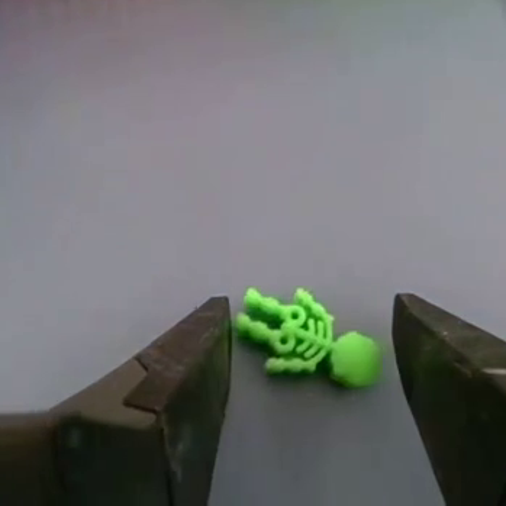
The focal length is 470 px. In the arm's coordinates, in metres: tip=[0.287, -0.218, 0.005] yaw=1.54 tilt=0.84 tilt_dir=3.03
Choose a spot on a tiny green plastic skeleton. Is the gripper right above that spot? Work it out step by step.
Tiny green plastic skeleton: at (303, 339)
Where the gripper would land: (309, 325)
Error right in the image ≈ -0.002 m
Error up in the image ≈ -0.003 m
Image right, in the arm's axes = (cos(yaw), sin(yaw)) = (cos(1.54), sin(1.54)) = (0.031, 1.000)
Image up, in the arm's axes = (-sin(yaw), cos(yaw)) = (-1.000, 0.031)
Move = error right × image right + error up × image up = -0.002 × (0.031, 1.000) + (-0.003) × (-1.000, 0.031) = (0.003, -0.002) m
New position = tip + move = (0.287, -0.218) + (0.003, -0.002) = (0.290, -0.220) m
Length of the move = √(0.003² + (-0.002)²) = 0.004 m
Lined up (within 0.02 m)? 0.004 < 0.02, so yes
